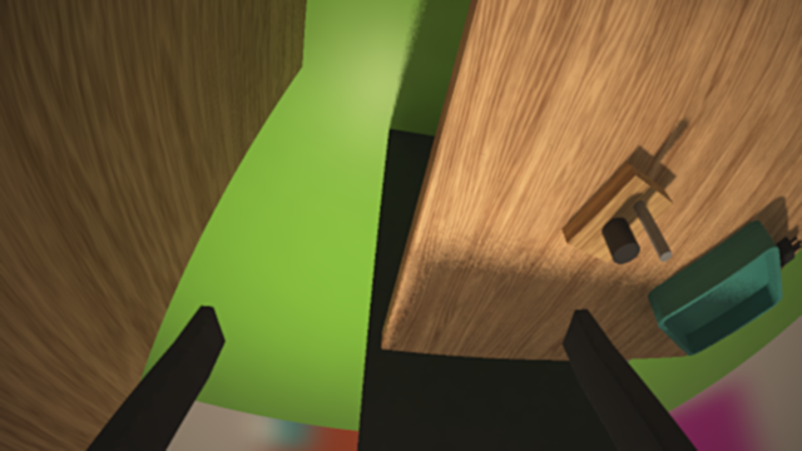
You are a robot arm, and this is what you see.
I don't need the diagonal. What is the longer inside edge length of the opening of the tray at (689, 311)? Roughly 19.6 cm.
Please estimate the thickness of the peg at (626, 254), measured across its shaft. Roughly 2.7 cm.
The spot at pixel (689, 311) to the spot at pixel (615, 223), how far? Roughly 30.4 cm.
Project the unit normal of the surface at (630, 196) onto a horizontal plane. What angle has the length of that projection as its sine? Roughly 1°.
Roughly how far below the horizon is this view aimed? Roughly 45°.
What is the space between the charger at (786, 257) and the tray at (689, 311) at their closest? Roughly 1.0 cm.
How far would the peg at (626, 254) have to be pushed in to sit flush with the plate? Roughly 3.2 cm.
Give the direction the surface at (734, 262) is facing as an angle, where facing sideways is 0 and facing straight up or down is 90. Roughly 1°.
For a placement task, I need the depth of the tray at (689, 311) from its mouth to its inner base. Roughly 3.7 cm.
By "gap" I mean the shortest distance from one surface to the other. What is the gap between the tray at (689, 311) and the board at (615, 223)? Roughly 13.5 cm.
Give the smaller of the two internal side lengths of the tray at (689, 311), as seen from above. Roughly 17.1 cm.
